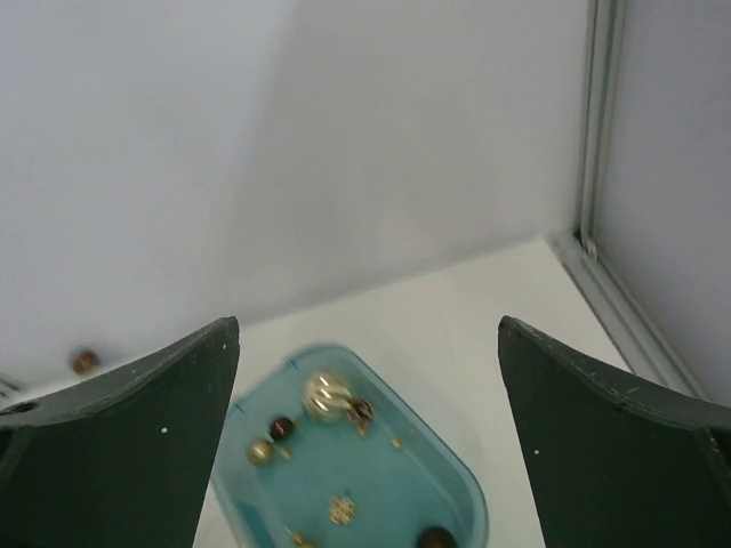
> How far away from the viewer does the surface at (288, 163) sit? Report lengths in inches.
25.6 inches
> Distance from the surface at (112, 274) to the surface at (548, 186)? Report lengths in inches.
29.6 inches
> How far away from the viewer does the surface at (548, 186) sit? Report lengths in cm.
74.1 centimetres
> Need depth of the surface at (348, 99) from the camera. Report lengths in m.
0.596 metres
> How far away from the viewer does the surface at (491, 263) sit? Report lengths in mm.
796 millimetres
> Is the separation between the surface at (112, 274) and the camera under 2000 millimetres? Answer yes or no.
yes
